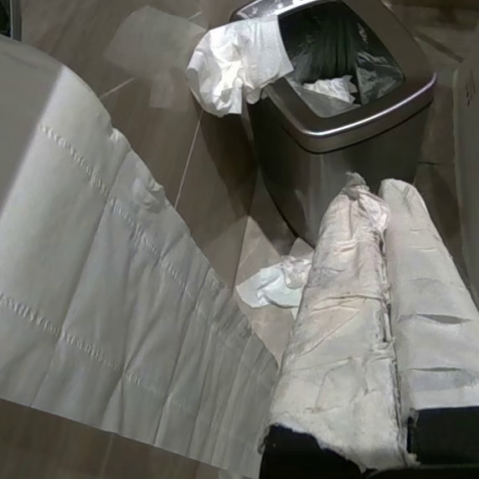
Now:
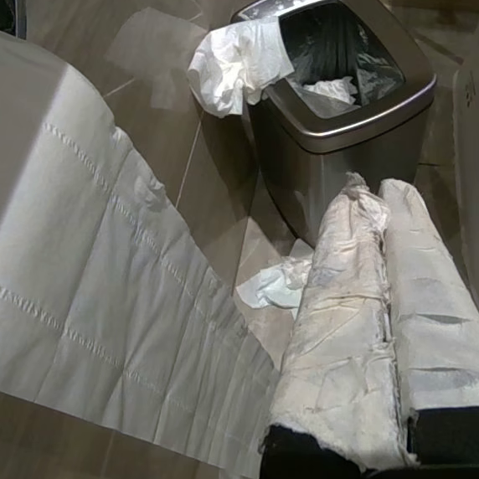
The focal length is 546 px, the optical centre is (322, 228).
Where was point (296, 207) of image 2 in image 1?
[295, 206]
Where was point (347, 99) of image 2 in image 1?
[346, 98]
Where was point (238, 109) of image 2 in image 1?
[237, 108]
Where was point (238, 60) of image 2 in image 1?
[237, 59]
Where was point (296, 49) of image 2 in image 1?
[296, 48]
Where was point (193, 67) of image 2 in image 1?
[191, 66]
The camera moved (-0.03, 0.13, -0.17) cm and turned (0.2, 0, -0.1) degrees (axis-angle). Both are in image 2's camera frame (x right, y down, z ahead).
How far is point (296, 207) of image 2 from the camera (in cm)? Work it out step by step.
In image 1: (295, 206)
Lens distortion: small
Without the rotation = (295, 206) rotated by (-0.2, 0, 0.1) degrees = (295, 208)
Parallax in x = 295 - 296 = -1 px, too small to triangulate
Depth by eye ≈ 71.6 cm
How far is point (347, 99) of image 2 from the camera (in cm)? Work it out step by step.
In image 1: (346, 98)
Lens distortion: small
Without the rotation = (346, 98) rotated by (-0.2, 0, 0.1) degrees = (346, 100)
Parallax in x = 346 - 347 = -1 px, too small to triangulate
Depth by eye ≈ 75.1 cm
